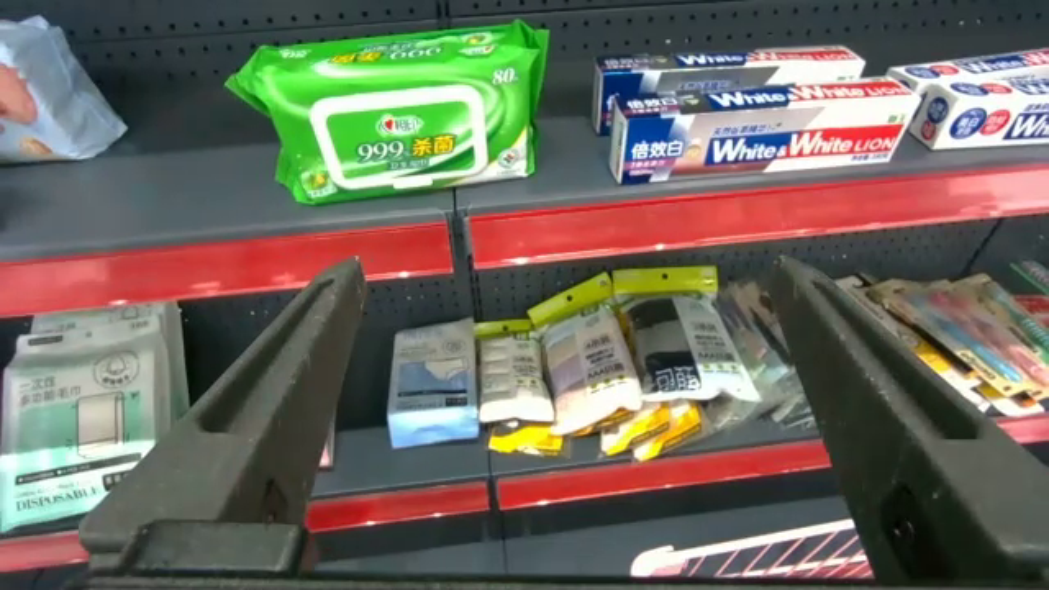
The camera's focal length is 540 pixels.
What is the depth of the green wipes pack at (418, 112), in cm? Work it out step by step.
True span ≈ 18.9 cm
Endpoints: (273, 127), (538, 101)
Span in the image = √((538 − 273)² + (127 − 101)²) = 266 px
Depth = focal length × true span / span in the image = 540 × 18.9 / 266 = 38.4 cm
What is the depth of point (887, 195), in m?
0.46
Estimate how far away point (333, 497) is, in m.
0.71
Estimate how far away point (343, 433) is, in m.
0.77
